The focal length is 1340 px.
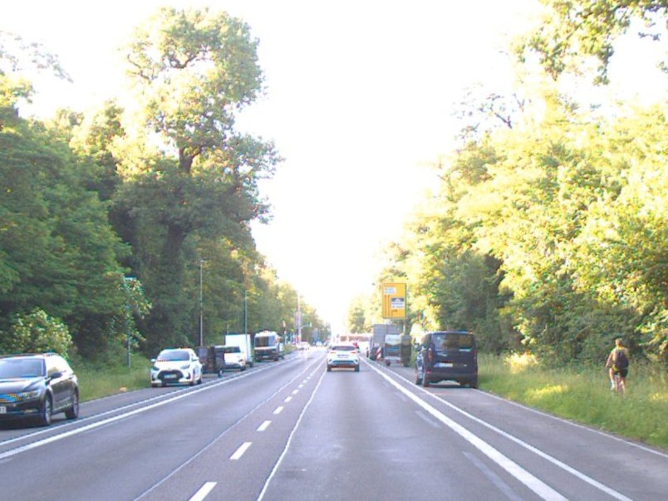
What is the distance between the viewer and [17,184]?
2084 inches

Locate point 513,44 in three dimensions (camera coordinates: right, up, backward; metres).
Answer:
(3.80, 4.16, -28.69)

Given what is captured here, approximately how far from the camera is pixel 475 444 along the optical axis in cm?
2030

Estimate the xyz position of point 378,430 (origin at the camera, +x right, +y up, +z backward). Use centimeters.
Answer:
(78, -303, -2353)

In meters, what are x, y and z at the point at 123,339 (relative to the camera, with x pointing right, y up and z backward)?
(-12.49, -5.05, -80.04)

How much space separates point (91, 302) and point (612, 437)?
45.1 metres

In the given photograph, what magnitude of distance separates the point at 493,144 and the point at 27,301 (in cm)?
3061

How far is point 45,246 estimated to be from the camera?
54858mm

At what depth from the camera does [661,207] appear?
127ft

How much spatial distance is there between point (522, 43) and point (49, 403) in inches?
479

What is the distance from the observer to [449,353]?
48615 mm

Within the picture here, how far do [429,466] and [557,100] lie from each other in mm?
62081

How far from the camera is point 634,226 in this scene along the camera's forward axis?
128 feet

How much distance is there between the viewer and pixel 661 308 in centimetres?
4118

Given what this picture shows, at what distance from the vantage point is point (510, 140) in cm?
7757

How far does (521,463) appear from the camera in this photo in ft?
56.6
